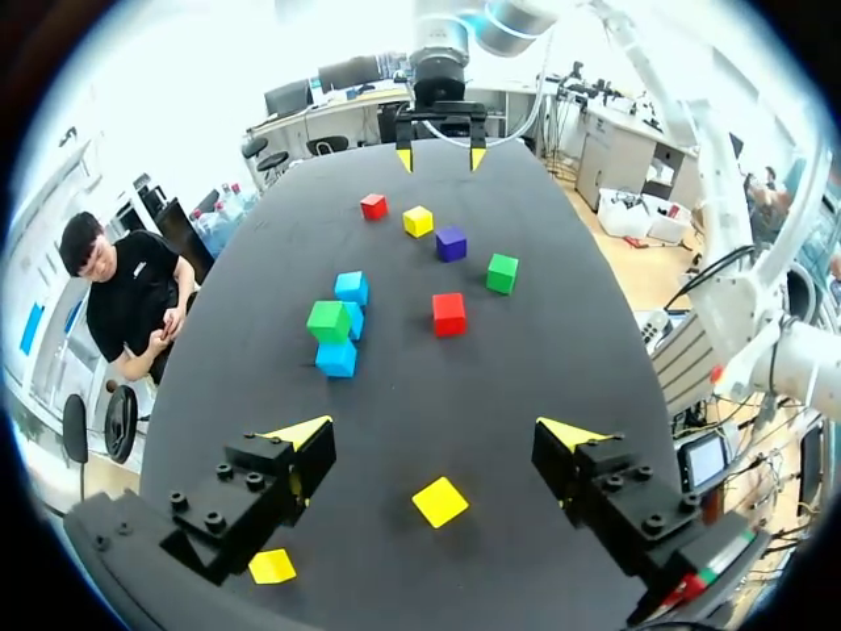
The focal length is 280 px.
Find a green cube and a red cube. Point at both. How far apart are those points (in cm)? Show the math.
Green cube: at (503, 266), depth: about 29.9 cm
Red cube: at (448, 305), depth: about 27.3 cm
Offset across the image: about 7.9 cm
Depth offset = 29.9 - 27.3 = 2.6 cm
Straight-line distance = sqrt(offset across the image^2 + depth offset^2) = sqrt(7.9^2 + 2.6^2) = 8.3 cm
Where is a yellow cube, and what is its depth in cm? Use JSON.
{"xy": [439, 502], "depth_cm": 17.0}
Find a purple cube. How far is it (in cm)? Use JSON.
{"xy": [451, 242], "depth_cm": 32.7}
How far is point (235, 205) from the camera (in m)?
1.43
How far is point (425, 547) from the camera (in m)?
0.17
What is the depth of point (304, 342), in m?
0.29
